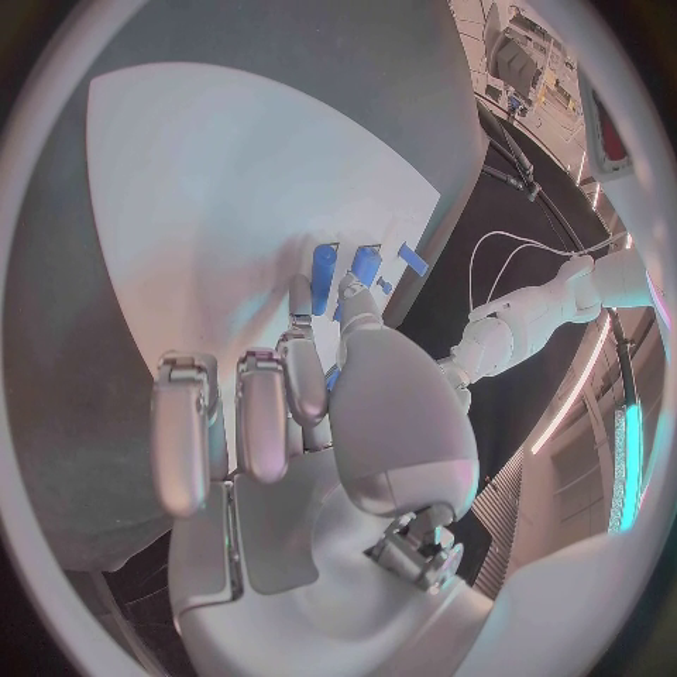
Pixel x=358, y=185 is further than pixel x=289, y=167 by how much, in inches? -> 1.7 inches
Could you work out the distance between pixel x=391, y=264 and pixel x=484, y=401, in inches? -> 38.2 inches
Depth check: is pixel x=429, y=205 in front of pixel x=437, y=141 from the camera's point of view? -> no
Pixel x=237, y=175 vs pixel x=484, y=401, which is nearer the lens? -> pixel x=237, y=175
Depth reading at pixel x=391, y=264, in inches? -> 10.1 inches
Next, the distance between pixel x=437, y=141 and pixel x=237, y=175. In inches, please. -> 9.0 inches
